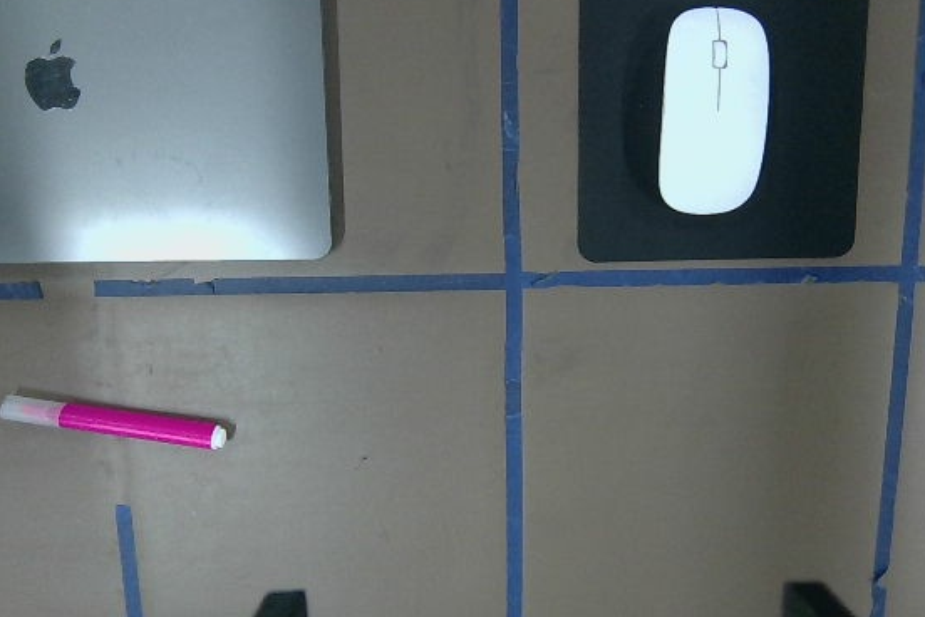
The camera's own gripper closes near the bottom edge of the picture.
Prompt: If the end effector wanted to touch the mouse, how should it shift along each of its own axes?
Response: 115 mm to the right, 162 mm up and 279 mm forward

